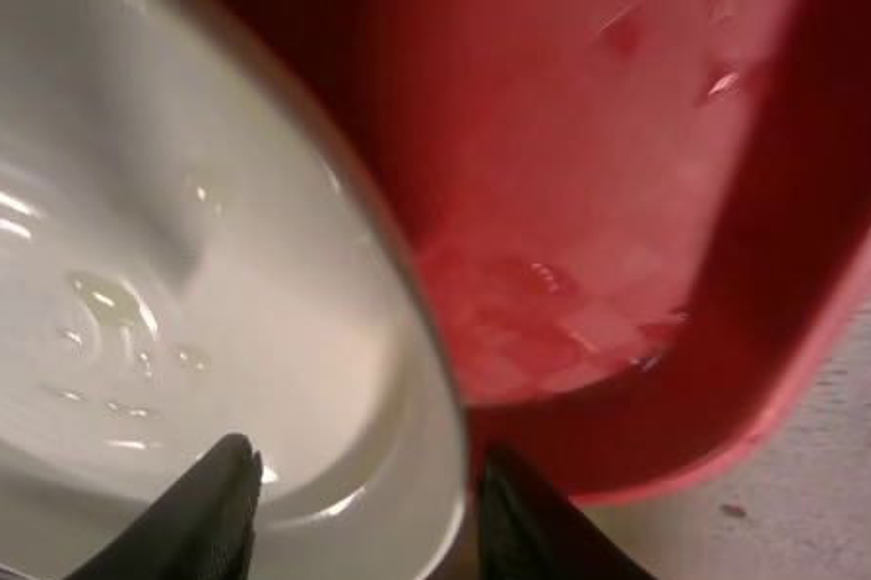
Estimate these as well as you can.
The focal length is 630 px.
For pointing at the red tray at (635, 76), the required shift in the wrist image is up.
The red tray lies ahead of the gripper tips, along the gripper axis, by 0.012 m.
Relative to the end effector, the red tray falls on the right.
